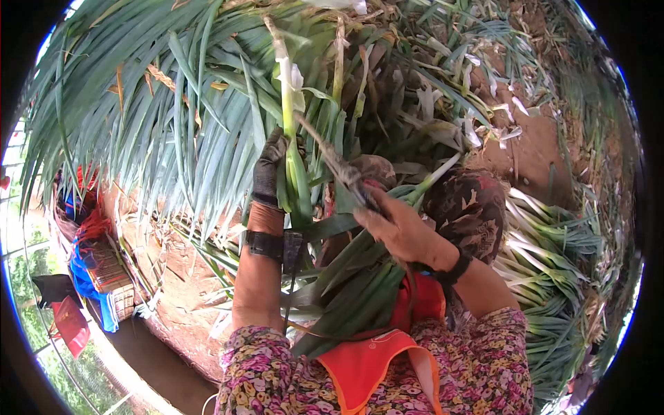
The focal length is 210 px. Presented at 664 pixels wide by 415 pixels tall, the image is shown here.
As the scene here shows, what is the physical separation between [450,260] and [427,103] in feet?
1.879

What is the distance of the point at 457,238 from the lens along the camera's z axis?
32.1cm

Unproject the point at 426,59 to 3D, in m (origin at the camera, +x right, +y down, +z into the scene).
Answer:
(0.435, -0.644, 0.664)

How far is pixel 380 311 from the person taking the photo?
32.3cm

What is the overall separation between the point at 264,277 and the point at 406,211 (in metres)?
0.223

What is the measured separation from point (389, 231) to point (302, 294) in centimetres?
17.7

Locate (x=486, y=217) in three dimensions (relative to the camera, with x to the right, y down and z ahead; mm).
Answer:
(278, 15, 288)

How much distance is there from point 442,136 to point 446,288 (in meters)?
0.500

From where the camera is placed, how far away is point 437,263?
239 millimetres

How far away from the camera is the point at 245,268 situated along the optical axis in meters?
0.305

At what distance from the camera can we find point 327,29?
1.321 feet

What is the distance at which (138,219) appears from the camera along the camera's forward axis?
0.461 metres

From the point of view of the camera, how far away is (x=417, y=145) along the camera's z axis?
617mm

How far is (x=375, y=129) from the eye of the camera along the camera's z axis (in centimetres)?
66.2

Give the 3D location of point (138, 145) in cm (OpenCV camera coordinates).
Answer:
(-48.3, -16.6, 37.2)

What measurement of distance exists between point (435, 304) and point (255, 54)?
0.636m

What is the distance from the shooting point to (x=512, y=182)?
62.9cm

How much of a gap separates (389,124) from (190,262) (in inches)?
38.34
